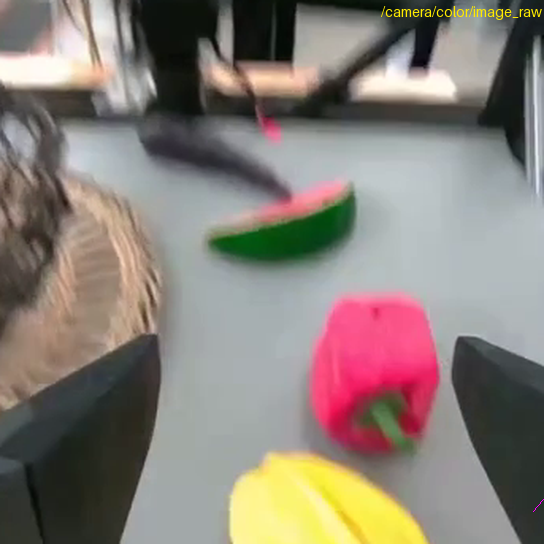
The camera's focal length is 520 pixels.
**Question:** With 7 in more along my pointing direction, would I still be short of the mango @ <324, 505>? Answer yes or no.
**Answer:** no

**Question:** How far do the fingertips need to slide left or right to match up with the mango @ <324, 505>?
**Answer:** right by 0.6 in

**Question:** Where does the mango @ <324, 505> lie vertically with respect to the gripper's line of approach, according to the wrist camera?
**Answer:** down by 4.3 in

